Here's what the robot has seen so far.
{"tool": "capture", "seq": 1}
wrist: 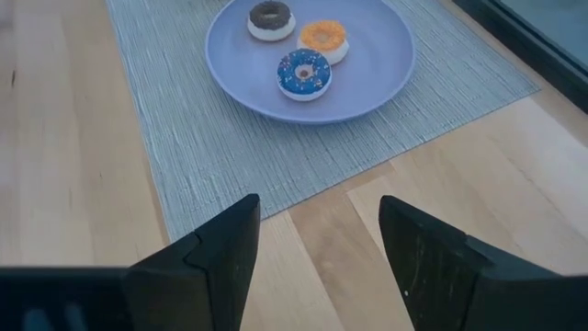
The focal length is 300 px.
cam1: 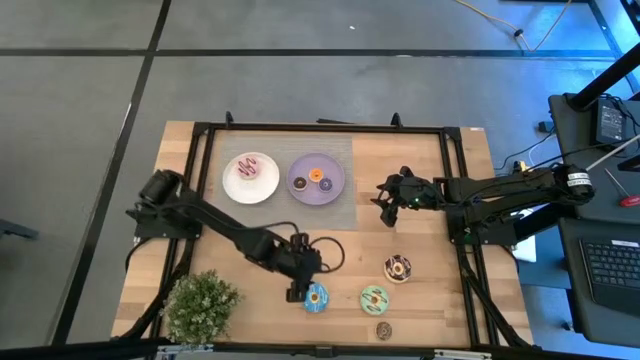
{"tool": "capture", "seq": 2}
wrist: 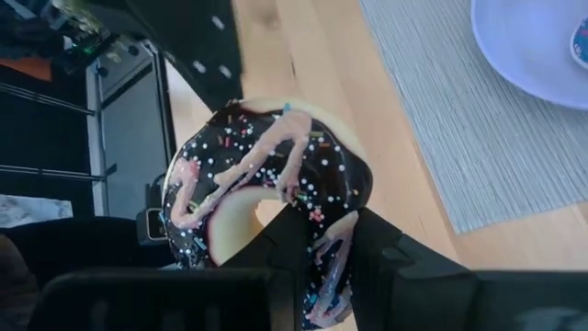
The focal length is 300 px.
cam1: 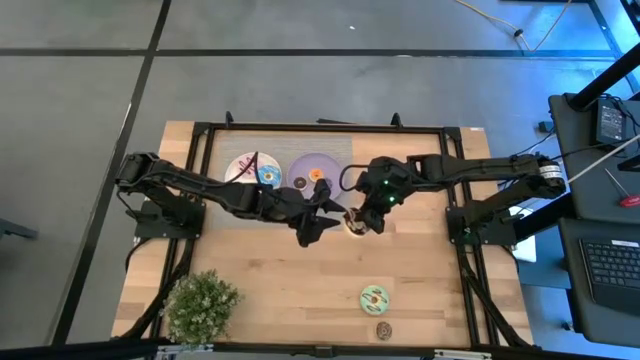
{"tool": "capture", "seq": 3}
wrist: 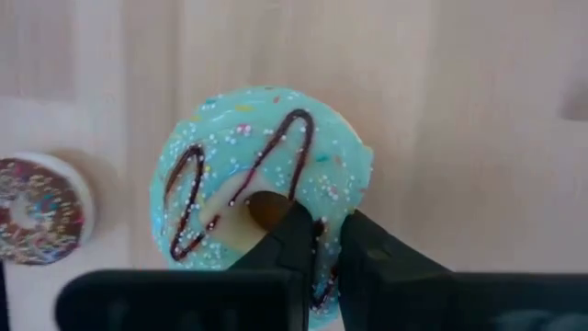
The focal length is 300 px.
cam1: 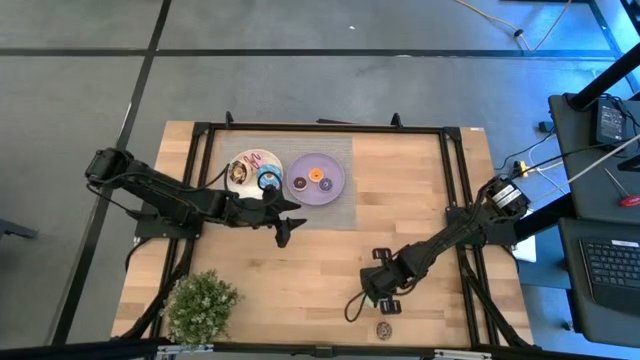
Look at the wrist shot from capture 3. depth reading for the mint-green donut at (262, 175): 8.9 cm.
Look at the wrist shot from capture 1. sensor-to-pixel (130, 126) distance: 26.7 cm.
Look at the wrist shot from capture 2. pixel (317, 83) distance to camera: 36.0 cm.
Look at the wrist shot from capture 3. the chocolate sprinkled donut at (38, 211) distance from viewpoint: 11.8 cm.
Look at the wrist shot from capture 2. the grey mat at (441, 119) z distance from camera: 28.3 cm.
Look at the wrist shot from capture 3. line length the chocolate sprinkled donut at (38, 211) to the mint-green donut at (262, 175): 9.9 cm.
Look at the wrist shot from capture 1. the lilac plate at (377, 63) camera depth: 29.7 cm.
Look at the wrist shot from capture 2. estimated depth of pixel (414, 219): 28.3 cm.
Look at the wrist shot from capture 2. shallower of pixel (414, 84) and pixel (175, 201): Pixel (175, 201).
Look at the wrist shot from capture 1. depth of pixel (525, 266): 6.1 cm.
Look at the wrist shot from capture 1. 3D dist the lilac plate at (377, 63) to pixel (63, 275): 30.6 cm.
